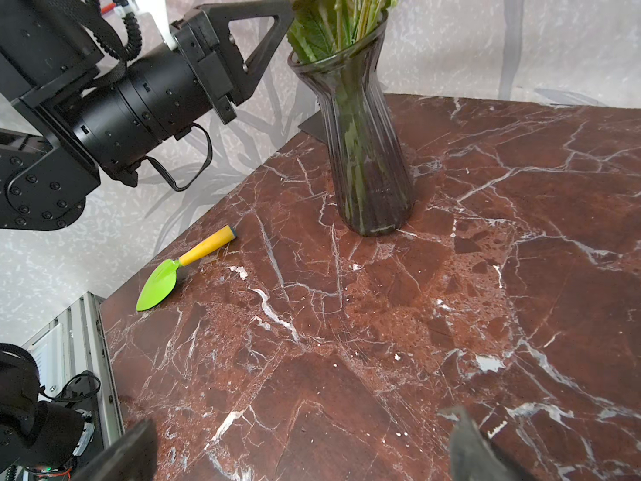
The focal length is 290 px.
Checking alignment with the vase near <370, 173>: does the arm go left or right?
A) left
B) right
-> B) right
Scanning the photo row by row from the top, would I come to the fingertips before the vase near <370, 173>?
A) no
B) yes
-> A) no
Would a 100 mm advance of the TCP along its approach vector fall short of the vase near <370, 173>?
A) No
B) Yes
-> B) Yes
